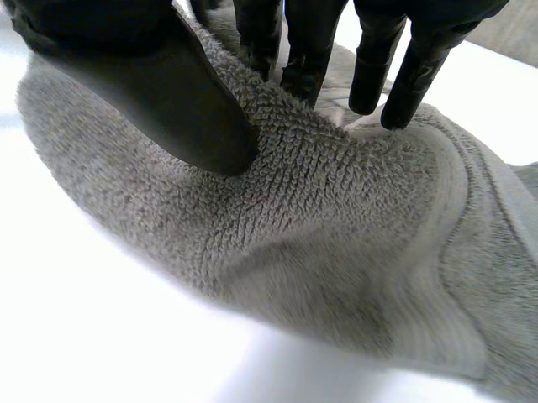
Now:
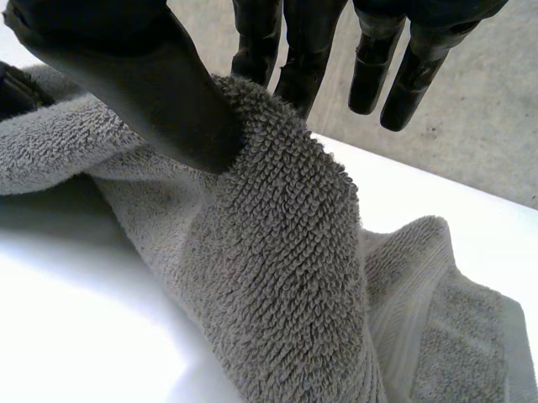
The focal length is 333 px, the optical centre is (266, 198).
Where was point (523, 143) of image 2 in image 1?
out of view
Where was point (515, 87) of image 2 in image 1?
out of view
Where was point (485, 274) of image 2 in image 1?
out of view
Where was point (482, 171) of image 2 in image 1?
out of view
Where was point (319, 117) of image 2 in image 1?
[499, 29]
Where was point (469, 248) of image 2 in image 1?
out of view
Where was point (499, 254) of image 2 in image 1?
out of view
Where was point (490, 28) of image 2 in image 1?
out of view
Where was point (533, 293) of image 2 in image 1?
out of view
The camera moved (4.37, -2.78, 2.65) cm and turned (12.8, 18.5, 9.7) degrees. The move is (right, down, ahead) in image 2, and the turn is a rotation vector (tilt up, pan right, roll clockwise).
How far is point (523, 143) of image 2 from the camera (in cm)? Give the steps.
Same point in image 1: out of view, so can't triangulate
Estimated depth: about 53.5 cm
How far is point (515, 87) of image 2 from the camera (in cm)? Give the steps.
Same point in image 1: out of view, so can't triangulate
Estimated depth: about 52.1 cm
